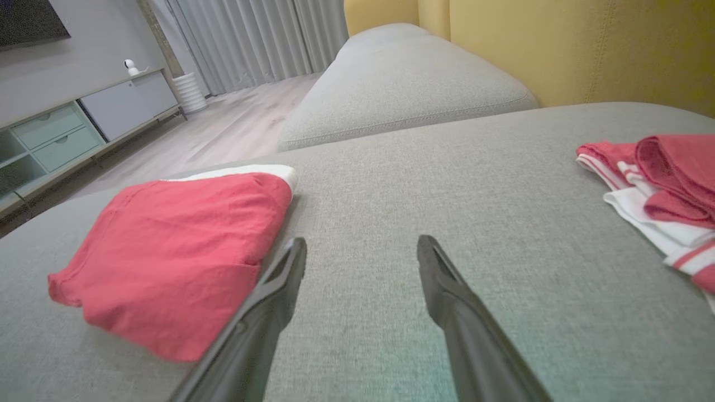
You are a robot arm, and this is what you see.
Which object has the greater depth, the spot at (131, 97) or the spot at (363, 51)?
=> the spot at (131, 97)
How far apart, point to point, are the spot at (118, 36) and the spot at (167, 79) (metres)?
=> 0.51 m
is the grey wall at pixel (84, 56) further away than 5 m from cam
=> no
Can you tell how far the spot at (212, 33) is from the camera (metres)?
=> 3.18 m
